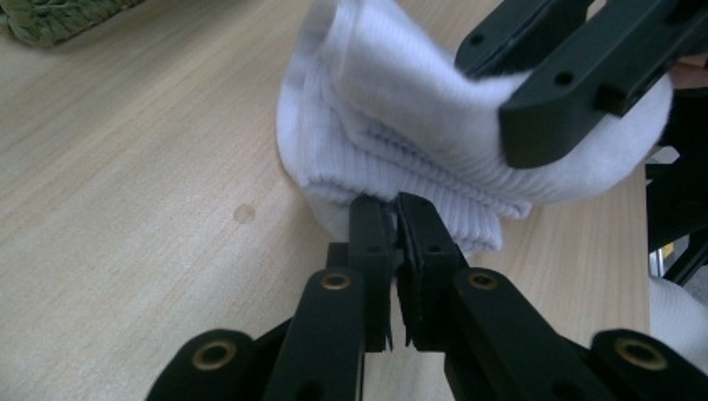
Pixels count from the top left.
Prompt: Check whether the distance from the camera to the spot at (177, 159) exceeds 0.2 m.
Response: no

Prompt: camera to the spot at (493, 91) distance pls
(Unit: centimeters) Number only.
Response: 7.1

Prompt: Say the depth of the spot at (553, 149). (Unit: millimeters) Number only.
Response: 73

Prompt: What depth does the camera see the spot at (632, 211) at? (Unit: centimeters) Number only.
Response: 17.1

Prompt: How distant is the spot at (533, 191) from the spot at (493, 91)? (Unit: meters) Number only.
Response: 0.032

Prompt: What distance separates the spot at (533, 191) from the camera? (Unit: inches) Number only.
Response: 3.5

